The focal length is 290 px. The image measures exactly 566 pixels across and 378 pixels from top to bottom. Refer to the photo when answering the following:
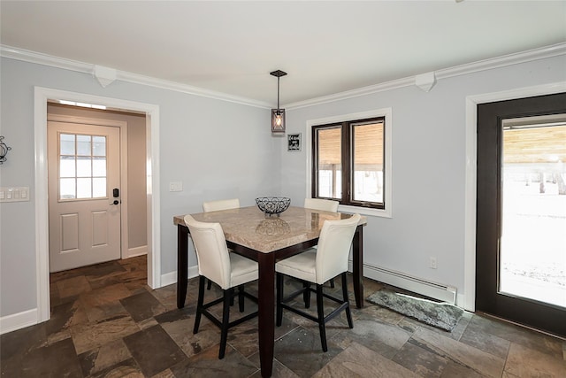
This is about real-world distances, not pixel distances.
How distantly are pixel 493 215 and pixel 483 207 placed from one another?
0.10 metres

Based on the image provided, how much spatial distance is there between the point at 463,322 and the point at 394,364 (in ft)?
3.14

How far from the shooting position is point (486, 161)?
2615mm

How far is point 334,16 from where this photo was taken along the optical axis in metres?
1.86

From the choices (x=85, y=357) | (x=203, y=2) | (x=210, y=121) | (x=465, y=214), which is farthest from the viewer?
(x=210, y=121)

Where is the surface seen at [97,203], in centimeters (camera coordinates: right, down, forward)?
(-261, 20, 405)

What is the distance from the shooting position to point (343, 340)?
228 cm

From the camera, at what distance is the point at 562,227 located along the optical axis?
2.36 meters

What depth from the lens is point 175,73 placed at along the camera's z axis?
297 centimetres

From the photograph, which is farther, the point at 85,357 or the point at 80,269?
the point at 80,269

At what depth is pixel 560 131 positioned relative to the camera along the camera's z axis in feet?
7.59

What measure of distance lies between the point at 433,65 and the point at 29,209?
3840 mm

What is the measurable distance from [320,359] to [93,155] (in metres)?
3.88

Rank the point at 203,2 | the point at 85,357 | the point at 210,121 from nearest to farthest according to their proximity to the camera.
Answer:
the point at 203,2 → the point at 85,357 → the point at 210,121

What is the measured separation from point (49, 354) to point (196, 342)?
1.04m

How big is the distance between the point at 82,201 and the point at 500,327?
493 centimetres

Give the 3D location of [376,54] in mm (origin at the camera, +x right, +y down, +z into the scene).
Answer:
(798, -1149, 2457)

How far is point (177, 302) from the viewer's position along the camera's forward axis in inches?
112

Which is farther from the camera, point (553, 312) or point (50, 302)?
point (50, 302)

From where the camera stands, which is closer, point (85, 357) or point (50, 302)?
point (85, 357)

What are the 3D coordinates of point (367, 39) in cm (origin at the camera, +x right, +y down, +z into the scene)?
(64, -113, 217)

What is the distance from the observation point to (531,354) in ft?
6.91

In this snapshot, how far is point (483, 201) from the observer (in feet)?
8.71
